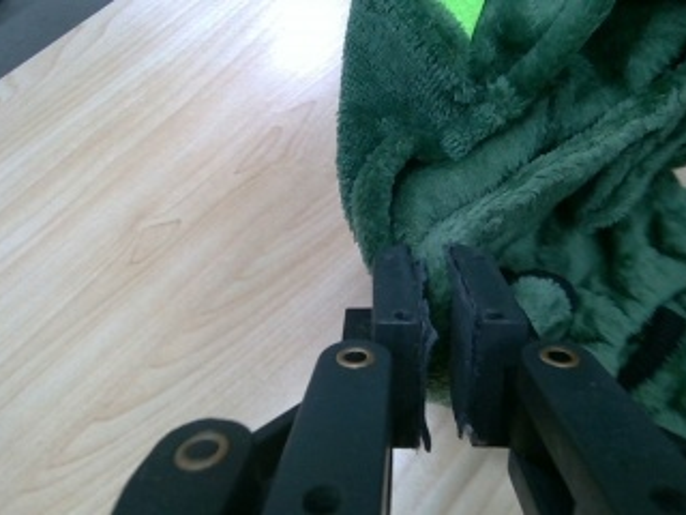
The z-distance from the camera to the fleece seen at x=569, y=138 is 12 centimeters.
Relative to the camera, point x=93, y=237 is deeper than point x=575, y=172 by 14 centimeters.
From the viewpoint of this photo, point x=575, y=112 is 12 centimeters away.
Along the camera's viewing axis, point x=603, y=301 is 16 centimeters out.
